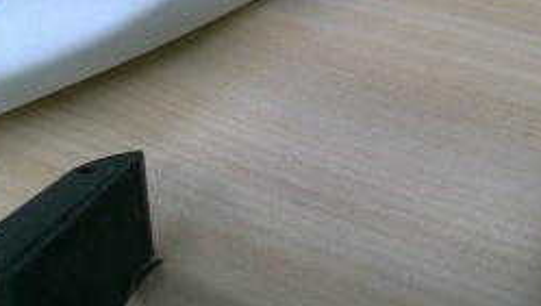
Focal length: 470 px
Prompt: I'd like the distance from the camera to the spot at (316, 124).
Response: The spot at (316, 124) sits 0.110 meters from the camera.

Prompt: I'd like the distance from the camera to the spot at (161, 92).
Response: The spot at (161, 92) sits 0.119 meters from the camera.

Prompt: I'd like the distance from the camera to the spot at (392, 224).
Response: The spot at (392, 224) sits 0.098 meters from the camera.

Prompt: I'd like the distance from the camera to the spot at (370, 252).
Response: The spot at (370, 252) sits 0.097 meters from the camera.

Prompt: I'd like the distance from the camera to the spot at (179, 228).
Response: The spot at (179, 228) sits 0.103 meters from the camera.

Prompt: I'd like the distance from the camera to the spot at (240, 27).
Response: The spot at (240, 27) sits 0.125 meters from the camera.

